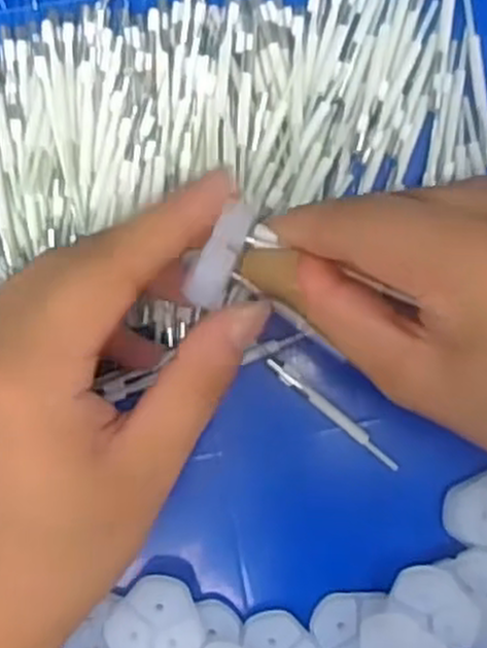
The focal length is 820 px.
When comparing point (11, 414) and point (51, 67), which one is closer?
point (11, 414)

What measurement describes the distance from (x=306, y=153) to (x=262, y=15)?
2.28 inches

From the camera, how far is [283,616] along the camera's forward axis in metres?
0.333

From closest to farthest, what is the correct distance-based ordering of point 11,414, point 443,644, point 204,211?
point 11,414, point 204,211, point 443,644

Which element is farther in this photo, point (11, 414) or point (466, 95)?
point (466, 95)

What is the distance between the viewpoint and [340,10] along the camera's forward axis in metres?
0.334

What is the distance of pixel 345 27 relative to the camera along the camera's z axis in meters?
0.334

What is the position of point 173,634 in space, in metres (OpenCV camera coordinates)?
(-0.027, 0.122, 0.319)

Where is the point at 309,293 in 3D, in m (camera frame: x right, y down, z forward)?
(0.021, -0.009, 0.256)

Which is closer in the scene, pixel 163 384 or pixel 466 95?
pixel 163 384

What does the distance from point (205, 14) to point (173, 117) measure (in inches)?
1.74

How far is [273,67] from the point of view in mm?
329

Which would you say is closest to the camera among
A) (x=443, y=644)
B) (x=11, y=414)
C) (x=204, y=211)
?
(x=11, y=414)

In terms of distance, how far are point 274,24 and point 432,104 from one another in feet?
0.236

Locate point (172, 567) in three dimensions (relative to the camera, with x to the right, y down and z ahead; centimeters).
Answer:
(-3.0, 10.3, 34.4)

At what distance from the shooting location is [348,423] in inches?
13.23

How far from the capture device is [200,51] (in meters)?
0.327

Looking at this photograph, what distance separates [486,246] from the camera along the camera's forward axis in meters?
0.222

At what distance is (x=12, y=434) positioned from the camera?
231 mm

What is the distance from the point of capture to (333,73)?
333 mm

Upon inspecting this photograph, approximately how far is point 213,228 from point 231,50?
10.6cm

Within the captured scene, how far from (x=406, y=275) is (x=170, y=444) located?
0.087 m

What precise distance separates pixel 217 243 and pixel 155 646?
16.6 cm
